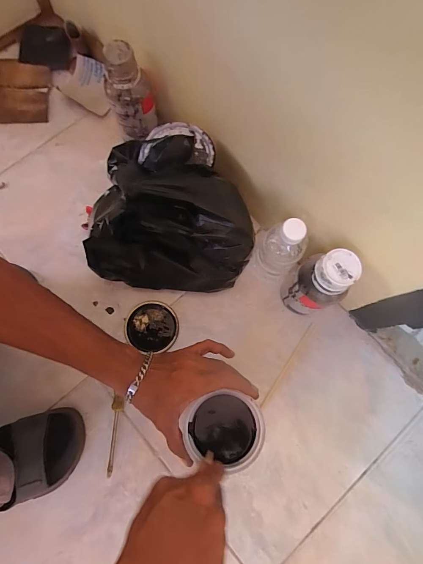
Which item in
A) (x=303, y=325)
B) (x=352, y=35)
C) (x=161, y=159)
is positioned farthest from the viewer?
(x=303, y=325)

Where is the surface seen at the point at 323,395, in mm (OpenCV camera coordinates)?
(183, 185, 522)

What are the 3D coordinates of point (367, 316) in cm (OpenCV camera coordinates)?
(25.1, 5.5, 51.3)

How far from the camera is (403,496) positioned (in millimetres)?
491

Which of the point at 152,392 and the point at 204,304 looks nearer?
the point at 152,392

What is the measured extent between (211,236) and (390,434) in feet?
1.39

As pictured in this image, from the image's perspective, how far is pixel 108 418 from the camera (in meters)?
0.51

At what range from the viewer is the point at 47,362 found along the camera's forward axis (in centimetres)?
51.7

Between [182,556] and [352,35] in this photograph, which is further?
[352,35]

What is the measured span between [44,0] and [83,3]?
11.7cm

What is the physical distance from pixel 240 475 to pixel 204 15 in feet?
2.03

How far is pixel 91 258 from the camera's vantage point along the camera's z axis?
0.47m

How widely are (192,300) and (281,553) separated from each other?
0.40m

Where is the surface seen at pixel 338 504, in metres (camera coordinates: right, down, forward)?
(0.194, 0.340, 0.488)

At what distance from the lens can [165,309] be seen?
54.3 cm

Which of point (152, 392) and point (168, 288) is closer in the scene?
point (152, 392)

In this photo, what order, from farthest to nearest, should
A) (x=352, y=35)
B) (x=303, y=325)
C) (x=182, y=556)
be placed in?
(x=303, y=325)
(x=352, y=35)
(x=182, y=556)

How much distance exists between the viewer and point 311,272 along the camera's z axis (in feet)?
1.41

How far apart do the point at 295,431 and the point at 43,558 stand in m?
0.41

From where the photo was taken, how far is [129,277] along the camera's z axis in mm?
515

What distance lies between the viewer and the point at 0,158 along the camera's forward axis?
2.046 feet

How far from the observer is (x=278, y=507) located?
1.592 ft

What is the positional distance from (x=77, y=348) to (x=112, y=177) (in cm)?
23.5
